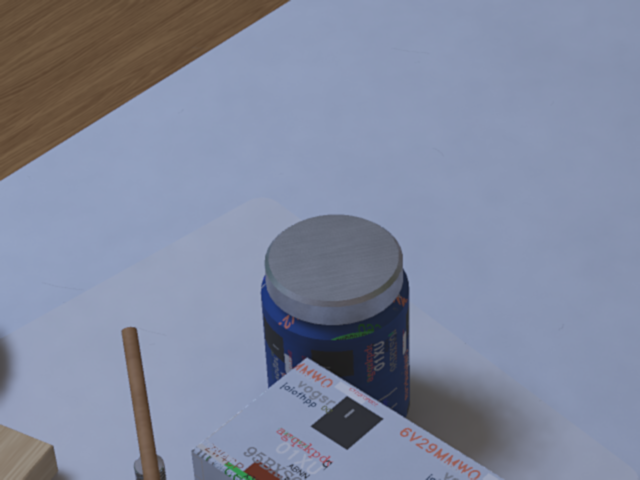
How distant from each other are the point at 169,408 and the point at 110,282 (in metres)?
0.103

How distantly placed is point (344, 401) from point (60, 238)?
0.269m

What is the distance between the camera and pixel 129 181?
106.2cm

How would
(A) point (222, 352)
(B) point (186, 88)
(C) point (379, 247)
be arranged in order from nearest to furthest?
(C) point (379, 247)
(A) point (222, 352)
(B) point (186, 88)

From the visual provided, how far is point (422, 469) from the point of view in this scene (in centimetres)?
78.7

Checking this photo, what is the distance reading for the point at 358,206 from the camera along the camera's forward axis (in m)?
1.037

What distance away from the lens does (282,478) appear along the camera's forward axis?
0.786 metres

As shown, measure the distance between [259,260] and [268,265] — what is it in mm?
156

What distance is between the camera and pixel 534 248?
100.5 cm

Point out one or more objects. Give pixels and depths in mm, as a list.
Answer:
- jar [339, 305]: 829 mm

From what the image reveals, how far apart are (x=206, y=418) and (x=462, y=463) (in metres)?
0.175

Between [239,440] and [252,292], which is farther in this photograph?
[252,292]

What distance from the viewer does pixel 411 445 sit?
2.616 feet

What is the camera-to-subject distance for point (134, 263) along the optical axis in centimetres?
100.8

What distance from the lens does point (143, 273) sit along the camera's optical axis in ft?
3.283

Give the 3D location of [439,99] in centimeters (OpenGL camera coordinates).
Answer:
(7.2, 8.5, -111.0)

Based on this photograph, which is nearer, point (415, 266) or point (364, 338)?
point (364, 338)

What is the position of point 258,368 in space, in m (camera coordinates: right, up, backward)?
(-0.032, -0.066, -0.943)
